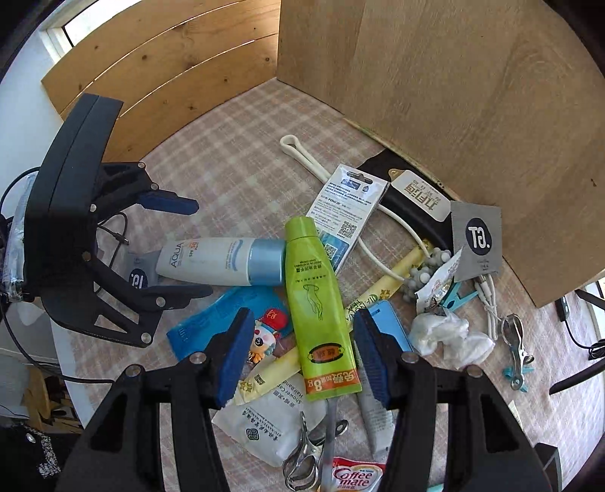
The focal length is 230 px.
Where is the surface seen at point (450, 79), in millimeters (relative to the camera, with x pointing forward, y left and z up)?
(145, -143, 169)

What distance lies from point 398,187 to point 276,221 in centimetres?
13.4

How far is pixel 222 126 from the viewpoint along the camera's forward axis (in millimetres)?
309

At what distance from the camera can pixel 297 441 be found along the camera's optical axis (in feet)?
0.48

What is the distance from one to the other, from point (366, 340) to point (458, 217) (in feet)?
0.53

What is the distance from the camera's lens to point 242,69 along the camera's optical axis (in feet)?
1.01

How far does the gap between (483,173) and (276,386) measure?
285 mm

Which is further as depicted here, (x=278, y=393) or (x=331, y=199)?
(x=331, y=199)

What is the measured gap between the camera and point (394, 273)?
0.633 feet

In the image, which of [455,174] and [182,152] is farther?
[182,152]

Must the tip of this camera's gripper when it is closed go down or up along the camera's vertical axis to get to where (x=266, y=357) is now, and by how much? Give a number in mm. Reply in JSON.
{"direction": "down", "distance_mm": 54}

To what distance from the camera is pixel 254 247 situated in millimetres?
199

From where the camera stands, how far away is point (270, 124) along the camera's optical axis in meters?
0.30

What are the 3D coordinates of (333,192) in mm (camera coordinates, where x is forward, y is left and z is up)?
(223, -30, 59)

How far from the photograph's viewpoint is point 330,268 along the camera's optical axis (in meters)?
0.19

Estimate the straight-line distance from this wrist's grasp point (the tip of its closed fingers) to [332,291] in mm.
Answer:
62

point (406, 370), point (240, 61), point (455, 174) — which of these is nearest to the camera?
point (406, 370)

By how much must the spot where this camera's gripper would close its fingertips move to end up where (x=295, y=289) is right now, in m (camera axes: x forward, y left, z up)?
(0.057, 0.008, 0.007)

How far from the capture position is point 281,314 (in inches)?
7.43

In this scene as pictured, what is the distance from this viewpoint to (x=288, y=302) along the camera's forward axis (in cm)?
18.7

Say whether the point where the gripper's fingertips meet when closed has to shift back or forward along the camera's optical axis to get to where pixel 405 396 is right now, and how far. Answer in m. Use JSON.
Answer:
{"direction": "back", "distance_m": 0.069}

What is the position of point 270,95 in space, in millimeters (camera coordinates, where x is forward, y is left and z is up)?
(328, 56, 265)

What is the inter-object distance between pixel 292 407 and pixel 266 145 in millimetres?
298

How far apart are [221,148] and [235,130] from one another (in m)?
0.04

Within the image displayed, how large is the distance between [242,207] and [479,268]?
256 millimetres

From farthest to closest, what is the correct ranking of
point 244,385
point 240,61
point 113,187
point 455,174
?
point 240,61
point 455,174
point 244,385
point 113,187

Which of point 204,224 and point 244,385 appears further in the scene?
point 204,224
